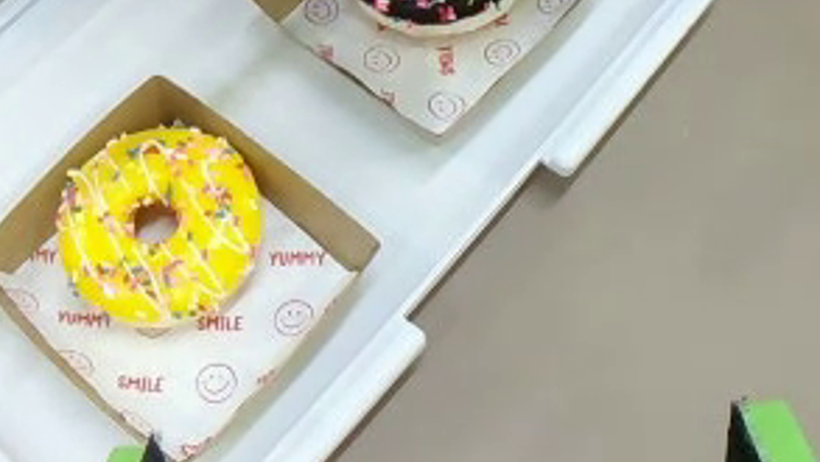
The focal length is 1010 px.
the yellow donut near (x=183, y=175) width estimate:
9.3cm.
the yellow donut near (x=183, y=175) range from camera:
44.3cm.
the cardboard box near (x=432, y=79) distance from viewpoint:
50.2cm.
